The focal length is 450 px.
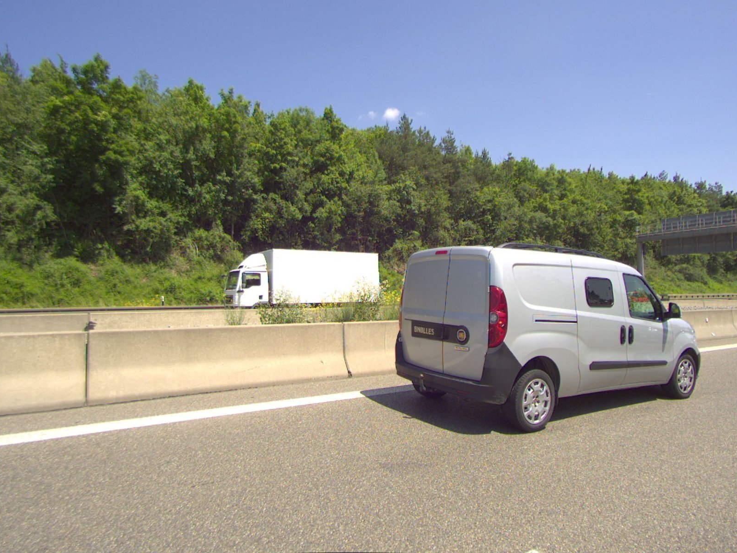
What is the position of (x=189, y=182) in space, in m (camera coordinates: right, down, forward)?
(-14.55, -7.32, 36.31)

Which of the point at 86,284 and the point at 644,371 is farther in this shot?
the point at 86,284

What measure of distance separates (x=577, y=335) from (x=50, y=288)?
2954 cm

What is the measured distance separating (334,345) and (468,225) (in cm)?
4489

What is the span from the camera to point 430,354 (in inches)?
195

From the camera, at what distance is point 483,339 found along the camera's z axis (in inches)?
174

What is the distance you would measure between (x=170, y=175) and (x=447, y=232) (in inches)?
1123

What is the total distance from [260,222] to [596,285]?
33.7 meters

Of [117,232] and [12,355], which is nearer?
[12,355]

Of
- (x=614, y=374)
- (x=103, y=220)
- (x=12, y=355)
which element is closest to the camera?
(x=12, y=355)

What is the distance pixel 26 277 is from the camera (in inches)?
1027

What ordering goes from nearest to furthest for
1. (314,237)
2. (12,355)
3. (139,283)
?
(12,355)
(139,283)
(314,237)

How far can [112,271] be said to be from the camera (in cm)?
2893

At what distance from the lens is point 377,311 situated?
30.4 feet

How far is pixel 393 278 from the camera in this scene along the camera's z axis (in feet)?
18.9

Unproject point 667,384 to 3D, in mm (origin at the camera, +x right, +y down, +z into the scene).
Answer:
(4024, 1392, 6252)

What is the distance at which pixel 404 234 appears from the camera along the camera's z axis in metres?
46.5

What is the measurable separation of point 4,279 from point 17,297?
146 cm

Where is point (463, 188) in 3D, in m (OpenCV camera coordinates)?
(10.72, -9.53, 51.93)

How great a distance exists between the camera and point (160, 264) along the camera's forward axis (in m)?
32.0

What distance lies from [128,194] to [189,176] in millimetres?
9501

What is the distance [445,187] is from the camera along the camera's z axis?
176ft

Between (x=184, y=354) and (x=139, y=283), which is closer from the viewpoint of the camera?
(x=184, y=354)
